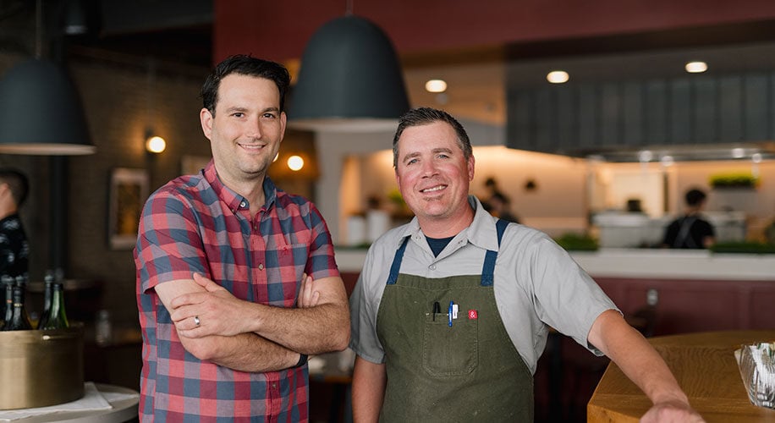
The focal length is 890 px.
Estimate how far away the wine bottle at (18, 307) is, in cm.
284.2
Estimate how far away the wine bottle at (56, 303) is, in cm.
296.1
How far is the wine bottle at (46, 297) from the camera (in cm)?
295.7
